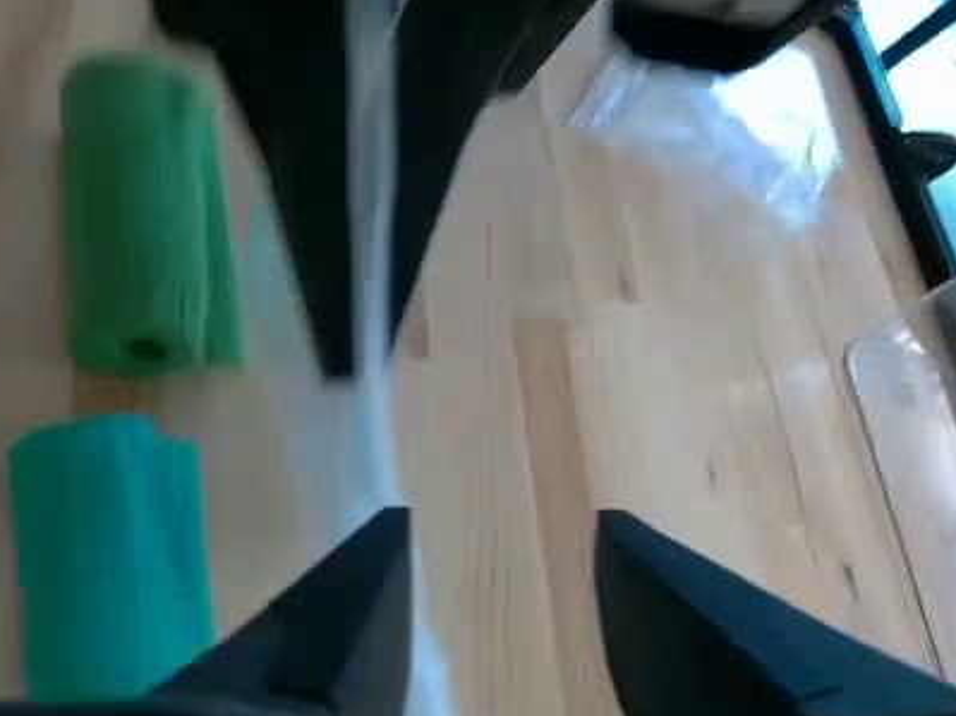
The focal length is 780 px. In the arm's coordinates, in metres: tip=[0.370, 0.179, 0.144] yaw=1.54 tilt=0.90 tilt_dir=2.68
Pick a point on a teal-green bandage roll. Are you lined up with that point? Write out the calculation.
Teal-green bandage roll: at (104, 477)
Where the gripper would land if lowered vertically: (229, 658)
Offset right in the image ≈ -0.046 m
Offset up in the image ≈ 0.039 m
Image right, in the arm's axes = (cos(yaw), sin(yaw)) = (cos(1.54), sin(1.54)) = (0.031, 1.000)
Image up, in the arm's axes = (-sin(yaw), cos(yaw)) = (-1.000, 0.031)
Move = offset right · image right + offset up · image up = -0.046 · (0.031, 1.000) + 0.039 · (-1.000, 0.031) = (-0.040, -0.045) m
Goal = tip + move = (0.370, 0.179) + (-0.040, -0.045) = (0.330, 0.134) m
Distance to move = √((-0.040)² + (-0.045)²) = 0.060 m
Lined up (within 0.02 m)? 0.060 ≥ 0.02, so no
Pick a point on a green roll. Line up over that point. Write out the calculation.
Green roll: at (142, 176)
Where the gripper would land if lowered vertically: (229, 658)
Offset right in the image ≈ -0.052 m
Offset up in the image ≈ 0.137 m
Image right, in the arm's axes = (cos(yaw), sin(yaw)) = (cos(1.54), sin(1.54)) = (0.031, 1.000)
Image up, in the arm's axes = (-sin(yaw), cos(yaw)) = (-1.000, 0.031)
Move = offset right · image right + offset up · image up = -0.052 · (0.031, 1.000) + 0.137 · (-1.000, 0.031) = (-0.139, -0.048) m
Goal = tip + move = (0.370, 0.179) + (-0.139, -0.048) = (0.231, 0.131) m
Distance to move = √((-0.139)² + (-0.048)²) = 0.147 m
Lined up before moving (within 0.02 m)? 0.147 ≥ 0.02, so no
